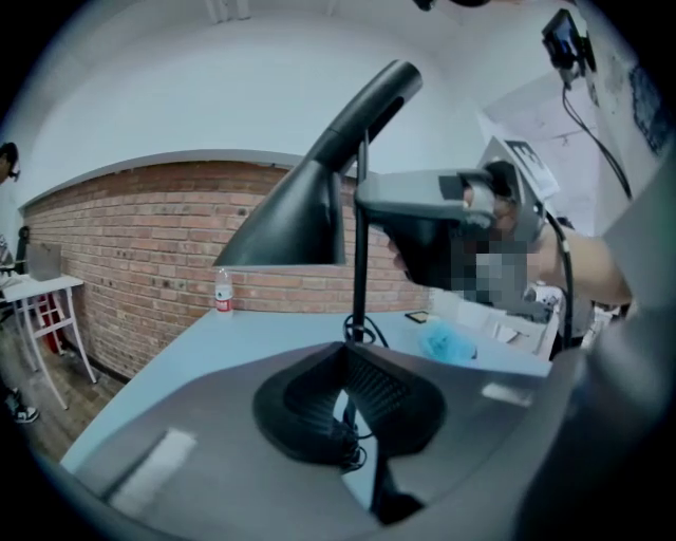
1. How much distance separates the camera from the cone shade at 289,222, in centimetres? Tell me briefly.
The cone shade at 289,222 has a depth from the camera of 11.1 cm.
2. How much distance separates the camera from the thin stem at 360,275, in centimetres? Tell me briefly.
The thin stem at 360,275 has a depth from the camera of 12.8 cm.
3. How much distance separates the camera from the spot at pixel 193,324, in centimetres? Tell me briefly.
The spot at pixel 193,324 has a depth from the camera of 44.3 cm.
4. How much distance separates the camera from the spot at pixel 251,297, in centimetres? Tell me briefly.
The spot at pixel 251,297 has a depth from the camera of 66.1 cm.
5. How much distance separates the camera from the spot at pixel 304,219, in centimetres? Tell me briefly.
The spot at pixel 304,219 has a depth from the camera of 11.4 cm.
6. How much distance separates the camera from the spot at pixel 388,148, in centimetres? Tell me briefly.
The spot at pixel 388,148 has a depth from the camera of 61.8 cm.
